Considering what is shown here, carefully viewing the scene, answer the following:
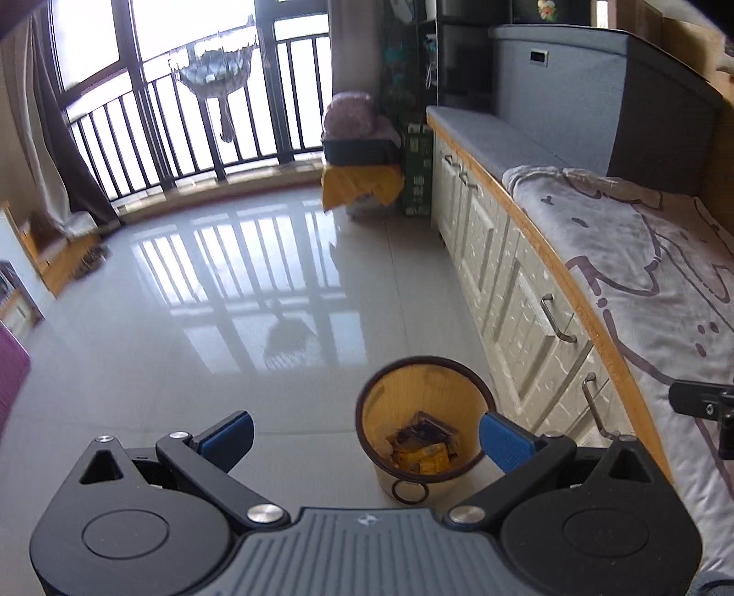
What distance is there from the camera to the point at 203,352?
3.465ft

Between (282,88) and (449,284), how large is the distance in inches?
57.62

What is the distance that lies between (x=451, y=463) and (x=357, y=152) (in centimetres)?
119.9

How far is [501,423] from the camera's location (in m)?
0.123

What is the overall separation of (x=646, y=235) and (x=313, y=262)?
1.160 meters

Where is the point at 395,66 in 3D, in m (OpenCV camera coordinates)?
(0.142, -1.307, 1.287)

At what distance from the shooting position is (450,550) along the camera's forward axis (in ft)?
0.165

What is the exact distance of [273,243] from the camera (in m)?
1.475

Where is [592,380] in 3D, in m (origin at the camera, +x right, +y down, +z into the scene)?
(0.314, 0.064, 0.397)

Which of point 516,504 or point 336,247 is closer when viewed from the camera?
point 516,504

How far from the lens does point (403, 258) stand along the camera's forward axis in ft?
4.311

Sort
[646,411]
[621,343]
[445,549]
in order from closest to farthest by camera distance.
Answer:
[445,549], [646,411], [621,343]

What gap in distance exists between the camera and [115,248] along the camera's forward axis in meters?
1.698

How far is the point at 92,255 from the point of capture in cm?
157.4

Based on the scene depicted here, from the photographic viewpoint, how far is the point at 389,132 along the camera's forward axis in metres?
1.296

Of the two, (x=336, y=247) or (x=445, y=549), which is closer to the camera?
(x=445, y=549)

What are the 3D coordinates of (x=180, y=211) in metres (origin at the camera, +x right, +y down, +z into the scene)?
(-1.215, -0.801, 1.895)

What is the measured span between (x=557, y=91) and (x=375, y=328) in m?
0.881

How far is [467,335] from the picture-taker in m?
1.028

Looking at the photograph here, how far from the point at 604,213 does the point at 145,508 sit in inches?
25.75

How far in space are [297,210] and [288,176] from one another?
1.167 feet

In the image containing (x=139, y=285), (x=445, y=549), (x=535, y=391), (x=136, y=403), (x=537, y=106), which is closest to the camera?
(x=445, y=549)

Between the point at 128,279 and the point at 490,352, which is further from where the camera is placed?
the point at 128,279
